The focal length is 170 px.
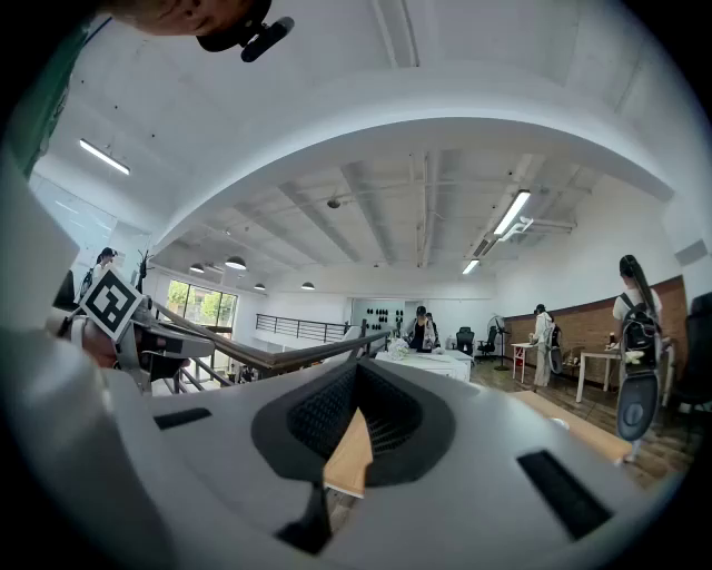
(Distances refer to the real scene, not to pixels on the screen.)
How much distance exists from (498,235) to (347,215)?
140.14 inches

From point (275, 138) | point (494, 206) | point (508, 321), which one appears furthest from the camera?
point (508, 321)

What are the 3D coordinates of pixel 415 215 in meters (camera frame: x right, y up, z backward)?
(1.351, 1.520, -3.800)

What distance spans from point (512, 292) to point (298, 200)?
6804 mm

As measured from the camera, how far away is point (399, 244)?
211.61 inches

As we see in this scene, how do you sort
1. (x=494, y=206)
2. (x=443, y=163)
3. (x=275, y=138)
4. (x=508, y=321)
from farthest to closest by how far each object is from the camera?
(x=508, y=321) → (x=494, y=206) → (x=443, y=163) → (x=275, y=138)

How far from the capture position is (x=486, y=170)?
2086mm

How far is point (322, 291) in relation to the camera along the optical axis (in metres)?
7.46

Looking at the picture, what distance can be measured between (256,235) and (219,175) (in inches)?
188.33

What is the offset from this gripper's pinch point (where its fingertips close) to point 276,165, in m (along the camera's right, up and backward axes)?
(-0.614, 0.900, -0.937)

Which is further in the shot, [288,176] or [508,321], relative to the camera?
[508,321]

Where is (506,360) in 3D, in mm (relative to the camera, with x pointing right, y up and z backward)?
(4702, -2613, -4025)

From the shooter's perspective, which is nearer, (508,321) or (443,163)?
(443,163)

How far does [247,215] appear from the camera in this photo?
421.8cm

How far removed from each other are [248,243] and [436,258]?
7231 millimetres

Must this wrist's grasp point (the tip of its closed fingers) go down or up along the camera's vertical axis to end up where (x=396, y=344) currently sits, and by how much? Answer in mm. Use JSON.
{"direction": "down", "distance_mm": 285}

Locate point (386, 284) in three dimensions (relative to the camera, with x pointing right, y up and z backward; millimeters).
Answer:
(1114, -245, -6808)

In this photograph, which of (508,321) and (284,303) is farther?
(284,303)

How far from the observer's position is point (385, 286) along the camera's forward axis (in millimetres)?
6809

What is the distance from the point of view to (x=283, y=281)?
324.29 inches

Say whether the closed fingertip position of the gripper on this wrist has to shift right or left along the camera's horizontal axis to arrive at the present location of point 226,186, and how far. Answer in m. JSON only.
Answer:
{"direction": "left", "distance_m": 1.221}

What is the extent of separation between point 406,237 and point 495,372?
4663 mm

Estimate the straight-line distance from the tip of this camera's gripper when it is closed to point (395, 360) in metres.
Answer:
0.73

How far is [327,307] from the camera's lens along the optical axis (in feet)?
23.87

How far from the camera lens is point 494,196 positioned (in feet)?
8.31

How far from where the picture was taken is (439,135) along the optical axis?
2.474 feet

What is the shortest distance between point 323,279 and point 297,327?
2.53 metres
